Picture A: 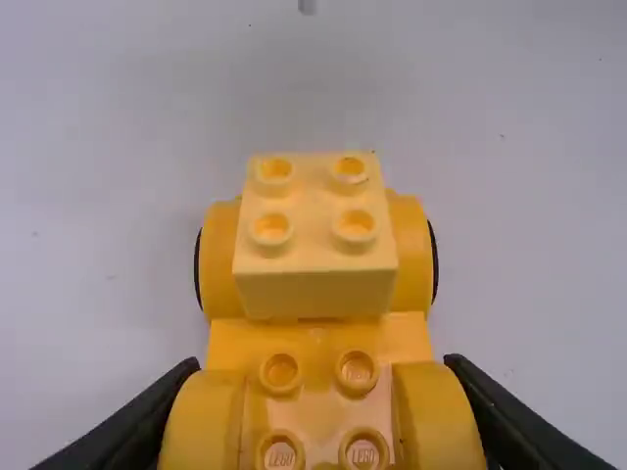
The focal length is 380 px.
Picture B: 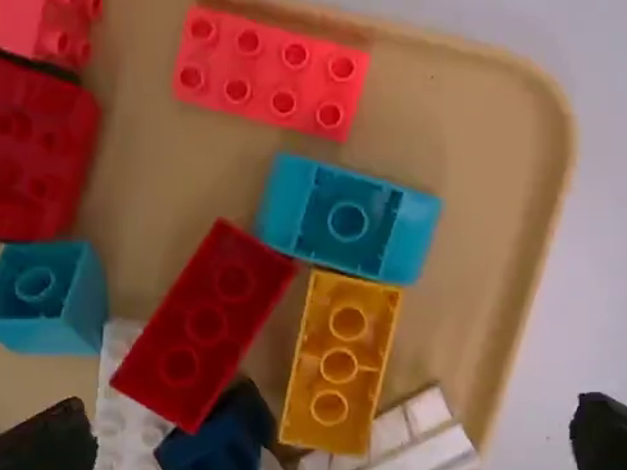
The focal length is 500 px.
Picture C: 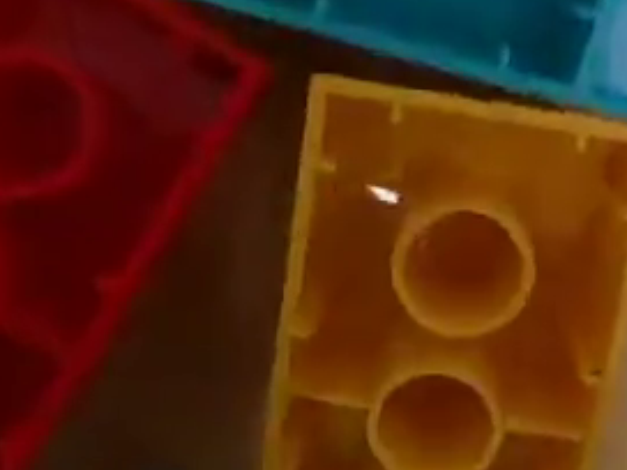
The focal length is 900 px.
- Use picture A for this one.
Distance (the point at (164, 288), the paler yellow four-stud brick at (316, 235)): 3 inches
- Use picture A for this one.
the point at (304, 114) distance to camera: 7 inches
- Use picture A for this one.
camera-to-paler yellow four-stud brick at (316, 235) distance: 3 inches
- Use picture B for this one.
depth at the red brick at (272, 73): 7 inches
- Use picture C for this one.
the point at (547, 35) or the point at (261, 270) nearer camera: the point at (547, 35)
